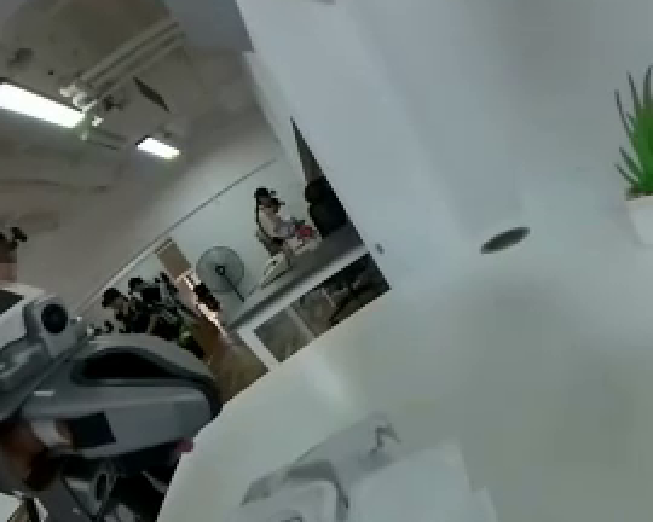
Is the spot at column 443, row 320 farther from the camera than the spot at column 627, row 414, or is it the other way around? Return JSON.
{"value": "spot at column 443, row 320"}

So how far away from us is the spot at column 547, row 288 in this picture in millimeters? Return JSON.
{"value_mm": 267}

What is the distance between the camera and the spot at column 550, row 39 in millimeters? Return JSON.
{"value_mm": 306}

